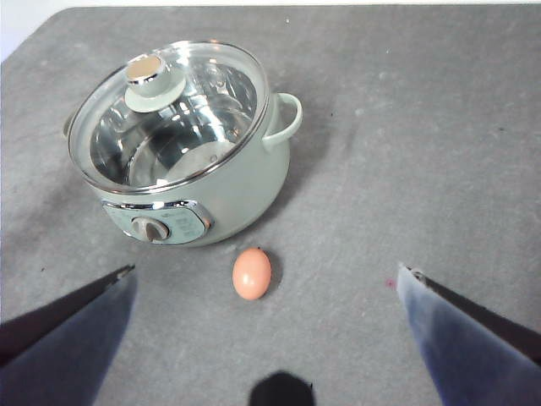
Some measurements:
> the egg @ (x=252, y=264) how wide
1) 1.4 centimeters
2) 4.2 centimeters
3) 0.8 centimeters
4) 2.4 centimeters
2
